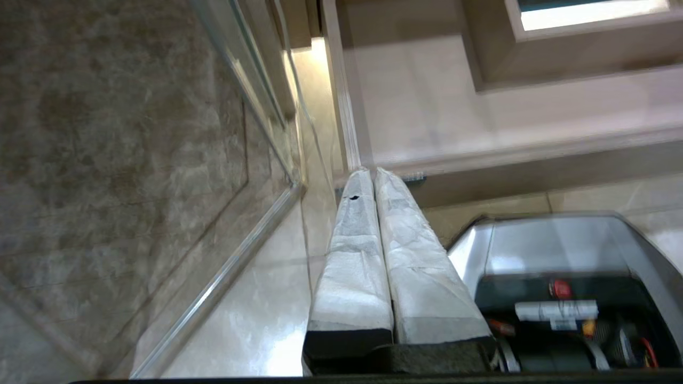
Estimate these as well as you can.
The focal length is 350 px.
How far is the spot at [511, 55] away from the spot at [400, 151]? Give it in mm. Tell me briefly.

~189 mm

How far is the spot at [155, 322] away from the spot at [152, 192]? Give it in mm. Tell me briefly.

~244 mm

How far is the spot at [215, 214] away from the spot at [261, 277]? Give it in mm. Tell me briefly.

~151 mm

